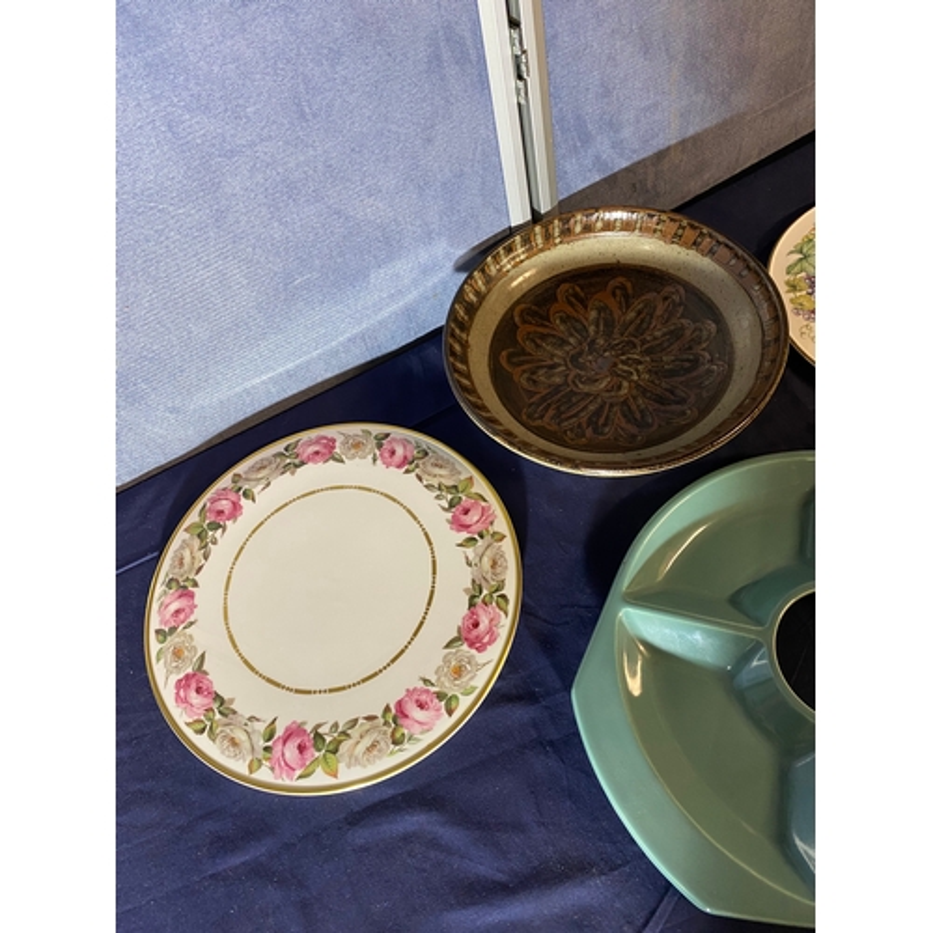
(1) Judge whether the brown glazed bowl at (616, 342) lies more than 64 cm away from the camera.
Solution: Yes
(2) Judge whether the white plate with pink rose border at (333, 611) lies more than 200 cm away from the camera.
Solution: No
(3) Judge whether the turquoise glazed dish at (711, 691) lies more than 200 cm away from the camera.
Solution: No
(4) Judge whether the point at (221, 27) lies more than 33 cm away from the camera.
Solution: Yes
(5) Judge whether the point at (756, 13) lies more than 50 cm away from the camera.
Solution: Yes
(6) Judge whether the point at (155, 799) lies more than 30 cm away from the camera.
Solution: Yes
